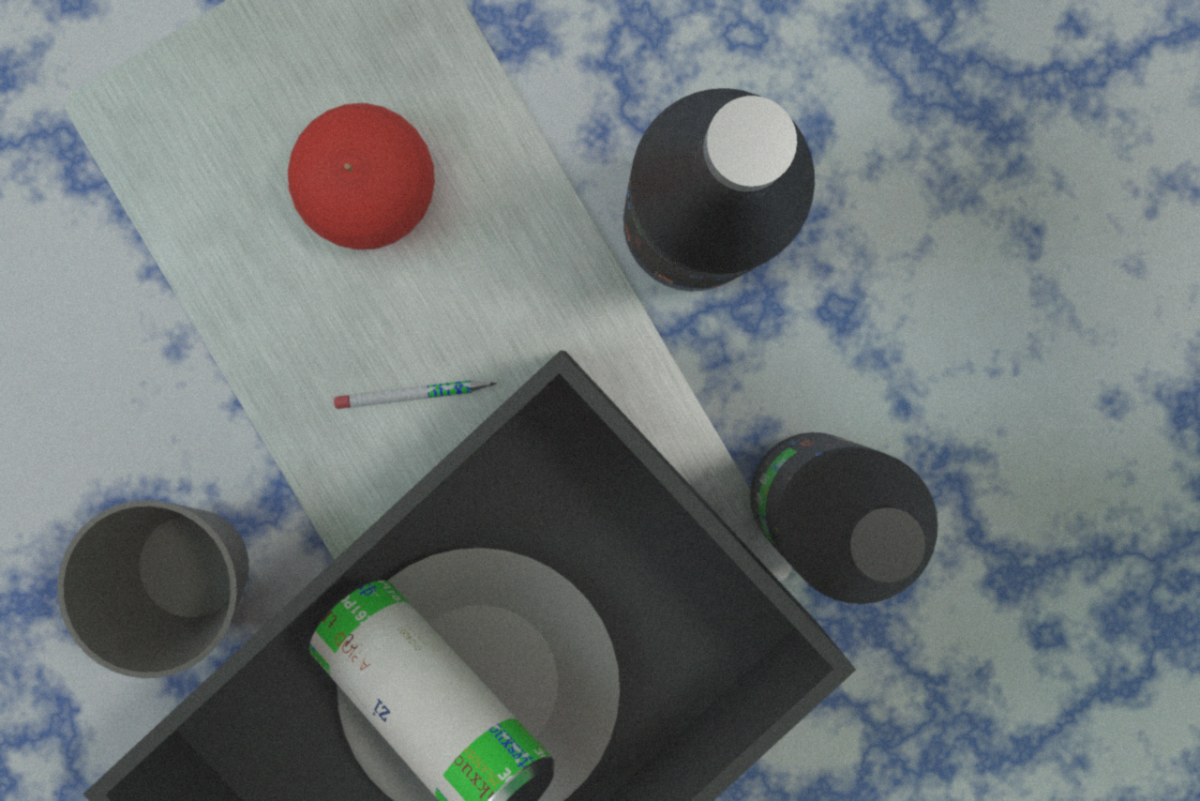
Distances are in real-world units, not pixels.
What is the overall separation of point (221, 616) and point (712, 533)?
0.269 meters

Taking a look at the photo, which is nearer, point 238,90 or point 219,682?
point 219,682

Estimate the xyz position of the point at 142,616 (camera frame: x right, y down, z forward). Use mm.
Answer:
(-240, 113, 780)

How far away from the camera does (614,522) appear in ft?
2.617

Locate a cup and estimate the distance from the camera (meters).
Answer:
(151, 586), 0.800 meters

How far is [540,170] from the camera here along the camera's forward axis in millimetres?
794

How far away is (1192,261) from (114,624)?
59.7 cm

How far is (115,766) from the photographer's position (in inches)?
26.91

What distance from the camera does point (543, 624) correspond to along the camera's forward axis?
793mm

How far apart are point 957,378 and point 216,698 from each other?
43.5cm

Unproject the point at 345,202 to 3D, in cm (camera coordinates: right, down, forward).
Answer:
(-12.5, -9.7, 72.9)

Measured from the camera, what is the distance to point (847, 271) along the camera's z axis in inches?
31.46

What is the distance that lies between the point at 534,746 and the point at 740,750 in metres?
0.098

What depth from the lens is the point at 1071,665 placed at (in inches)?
31.74

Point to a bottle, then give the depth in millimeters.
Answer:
(716, 188), 534 millimeters

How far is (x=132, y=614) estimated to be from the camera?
30.48 inches

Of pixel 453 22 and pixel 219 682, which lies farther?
pixel 453 22

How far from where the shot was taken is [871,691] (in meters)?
0.806

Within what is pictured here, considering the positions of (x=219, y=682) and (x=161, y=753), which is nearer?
(x=219, y=682)
